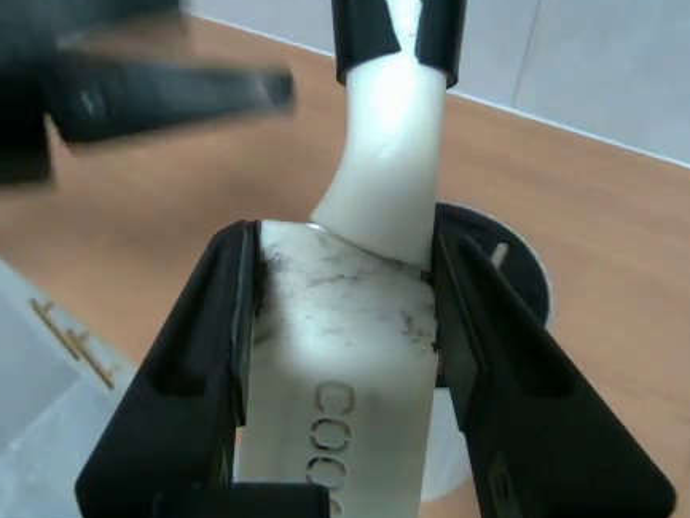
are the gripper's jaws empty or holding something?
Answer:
they're holding something, a pale piece with letters cut into it.
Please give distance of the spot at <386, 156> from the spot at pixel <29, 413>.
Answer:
roughly 1405mm
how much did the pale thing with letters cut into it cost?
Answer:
can't tell from the photo
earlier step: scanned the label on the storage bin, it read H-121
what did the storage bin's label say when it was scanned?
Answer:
the label read H-121.
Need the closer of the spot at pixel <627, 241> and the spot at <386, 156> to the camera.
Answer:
the spot at <386, 156>
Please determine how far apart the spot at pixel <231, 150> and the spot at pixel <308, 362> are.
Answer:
roughly 722mm
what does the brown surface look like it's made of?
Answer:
it looks like wood, or something with a wood finish.
